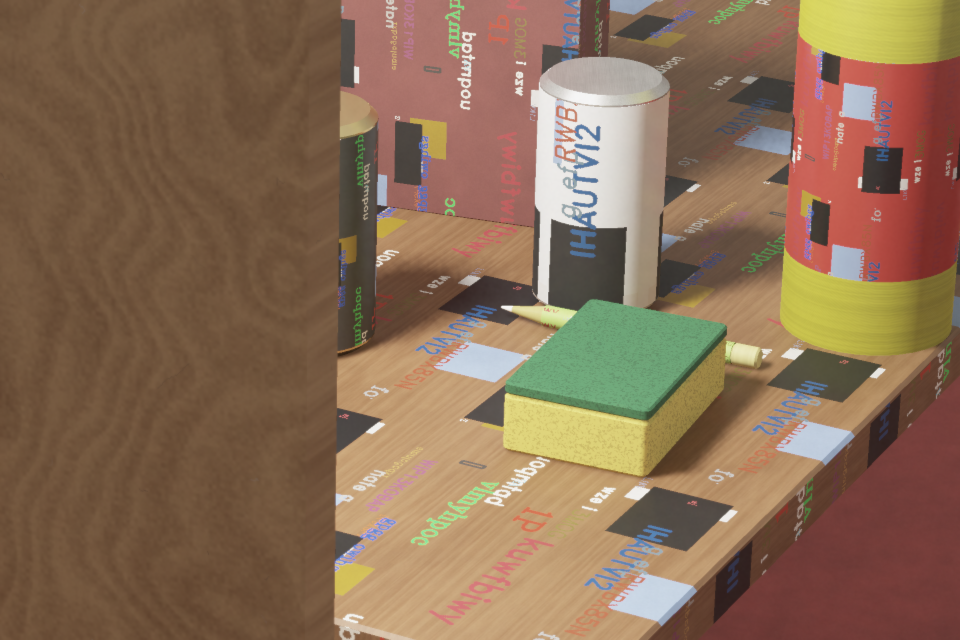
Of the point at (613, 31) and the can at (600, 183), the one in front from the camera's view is the can at (600, 183).
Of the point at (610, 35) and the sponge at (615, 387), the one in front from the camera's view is the sponge at (615, 387).
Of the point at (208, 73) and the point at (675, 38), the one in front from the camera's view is the point at (208, 73).
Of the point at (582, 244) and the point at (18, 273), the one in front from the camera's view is the point at (18, 273).
